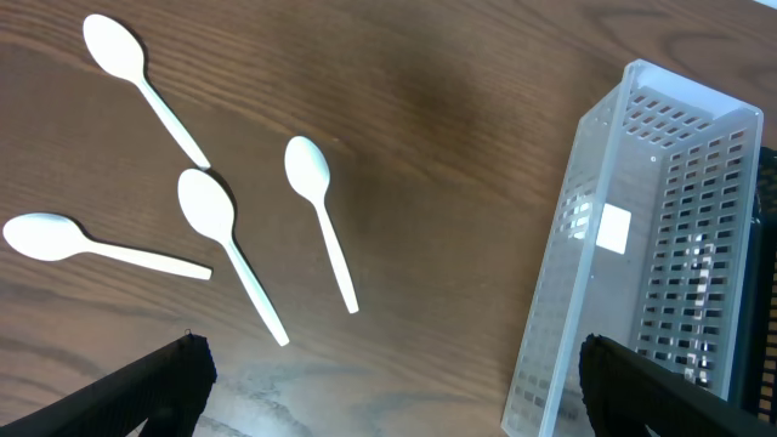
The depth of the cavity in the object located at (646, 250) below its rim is 9.2 centimeters.
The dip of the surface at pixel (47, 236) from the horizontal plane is 2 degrees.
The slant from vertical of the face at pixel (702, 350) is 4 degrees.
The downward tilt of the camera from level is 77 degrees.
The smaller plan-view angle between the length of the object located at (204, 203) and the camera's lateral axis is 52 degrees.
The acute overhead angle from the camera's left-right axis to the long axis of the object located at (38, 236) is 8 degrees.
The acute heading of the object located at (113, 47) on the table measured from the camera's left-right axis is 45 degrees.
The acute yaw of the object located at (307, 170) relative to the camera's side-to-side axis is 67 degrees.
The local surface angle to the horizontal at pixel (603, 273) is 0 degrees.
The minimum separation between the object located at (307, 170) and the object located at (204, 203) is 5.2 centimeters.
